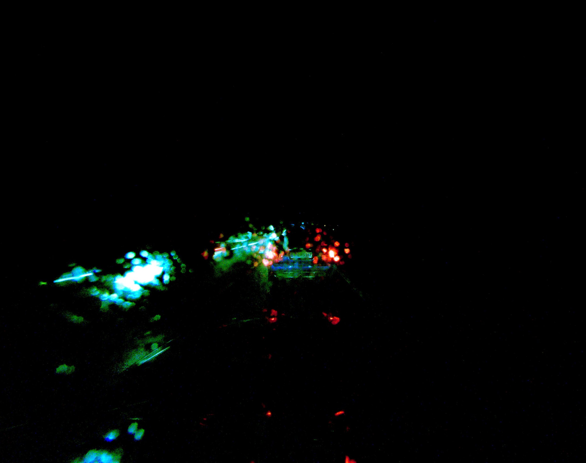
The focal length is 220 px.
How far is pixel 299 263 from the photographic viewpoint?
5.37 meters

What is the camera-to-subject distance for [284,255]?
213 inches

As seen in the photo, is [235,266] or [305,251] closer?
[305,251]

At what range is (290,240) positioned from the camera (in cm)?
542

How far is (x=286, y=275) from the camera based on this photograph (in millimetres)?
5428

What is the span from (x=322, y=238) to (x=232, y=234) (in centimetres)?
4606

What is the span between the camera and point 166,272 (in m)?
5.30

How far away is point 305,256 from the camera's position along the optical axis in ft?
17.8

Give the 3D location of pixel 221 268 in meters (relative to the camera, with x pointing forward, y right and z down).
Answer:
(8.26, -2.85, 1.42)

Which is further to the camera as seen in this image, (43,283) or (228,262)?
(228,262)

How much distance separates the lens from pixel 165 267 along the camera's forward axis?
5.29 meters

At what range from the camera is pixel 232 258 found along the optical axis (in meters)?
10.5

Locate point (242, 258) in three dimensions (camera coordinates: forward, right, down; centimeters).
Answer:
(1215, -306, 155)

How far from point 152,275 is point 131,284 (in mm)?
446

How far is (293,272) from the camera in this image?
210 inches

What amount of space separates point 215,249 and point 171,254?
7.55 ft

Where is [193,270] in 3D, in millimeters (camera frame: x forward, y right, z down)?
(5941, -2813, 1090)

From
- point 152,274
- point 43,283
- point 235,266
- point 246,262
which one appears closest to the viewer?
point 152,274

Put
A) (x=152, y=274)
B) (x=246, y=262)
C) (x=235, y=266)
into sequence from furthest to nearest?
(x=246, y=262)
(x=235, y=266)
(x=152, y=274)

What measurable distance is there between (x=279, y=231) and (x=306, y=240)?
2.40 feet

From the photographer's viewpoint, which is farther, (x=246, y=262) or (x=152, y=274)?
(x=246, y=262)

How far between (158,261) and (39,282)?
340cm

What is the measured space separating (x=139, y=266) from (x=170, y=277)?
694mm
